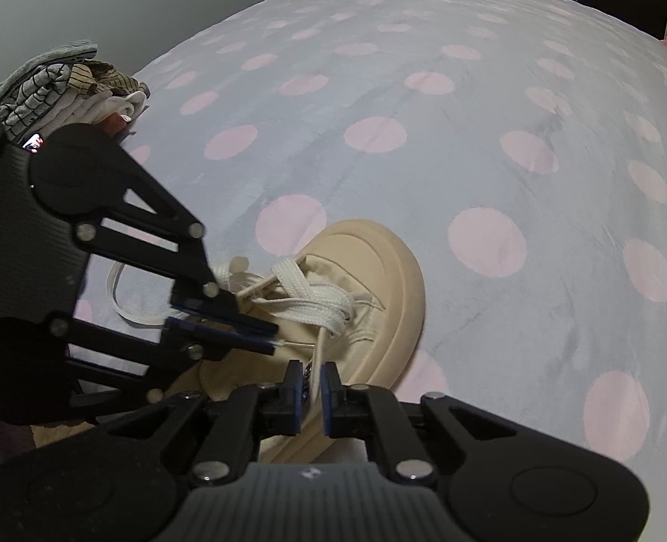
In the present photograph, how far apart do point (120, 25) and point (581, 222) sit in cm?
192.6

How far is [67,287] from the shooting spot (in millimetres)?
106

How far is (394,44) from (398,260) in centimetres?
51.1

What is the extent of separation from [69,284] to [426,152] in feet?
1.13

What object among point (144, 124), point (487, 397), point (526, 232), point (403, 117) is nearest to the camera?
point (487, 397)

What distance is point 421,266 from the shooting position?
0.914 feet

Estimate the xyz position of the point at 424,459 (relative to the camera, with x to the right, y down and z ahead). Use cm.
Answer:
(1.9, 3.7, 6.0)

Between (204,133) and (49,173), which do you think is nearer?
(49,173)

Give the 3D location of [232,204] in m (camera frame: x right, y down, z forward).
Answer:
(-0.107, -0.072, 0.357)

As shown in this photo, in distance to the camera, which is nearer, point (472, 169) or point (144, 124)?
point (472, 169)

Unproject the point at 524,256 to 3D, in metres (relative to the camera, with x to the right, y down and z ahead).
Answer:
(0.164, -0.014, 0.267)

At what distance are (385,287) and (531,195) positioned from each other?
204mm

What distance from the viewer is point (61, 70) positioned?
36.3 centimetres

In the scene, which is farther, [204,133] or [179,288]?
[204,133]

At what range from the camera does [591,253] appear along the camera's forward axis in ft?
0.84

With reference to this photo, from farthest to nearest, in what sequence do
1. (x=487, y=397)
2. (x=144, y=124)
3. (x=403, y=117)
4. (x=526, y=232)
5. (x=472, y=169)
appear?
(x=144, y=124) → (x=403, y=117) → (x=472, y=169) → (x=526, y=232) → (x=487, y=397)

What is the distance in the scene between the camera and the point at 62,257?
0.344 feet

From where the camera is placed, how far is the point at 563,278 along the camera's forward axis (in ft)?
0.82

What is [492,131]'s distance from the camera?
35.8 cm

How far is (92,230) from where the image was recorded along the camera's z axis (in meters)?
0.11

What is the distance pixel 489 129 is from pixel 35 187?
425mm

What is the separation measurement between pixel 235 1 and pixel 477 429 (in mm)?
2280

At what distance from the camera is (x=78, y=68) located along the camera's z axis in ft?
1.27
